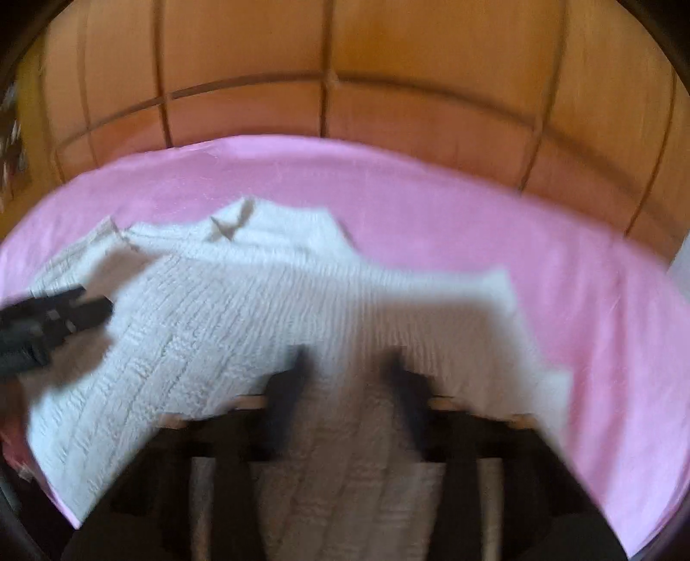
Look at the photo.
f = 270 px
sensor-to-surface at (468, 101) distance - 0.365 m.
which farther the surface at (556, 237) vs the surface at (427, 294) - The surface at (556, 237).
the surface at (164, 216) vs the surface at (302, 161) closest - The surface at (164, 216).
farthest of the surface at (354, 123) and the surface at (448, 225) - The surface at (354, 123).
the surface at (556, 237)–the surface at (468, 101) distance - 0.296 m.
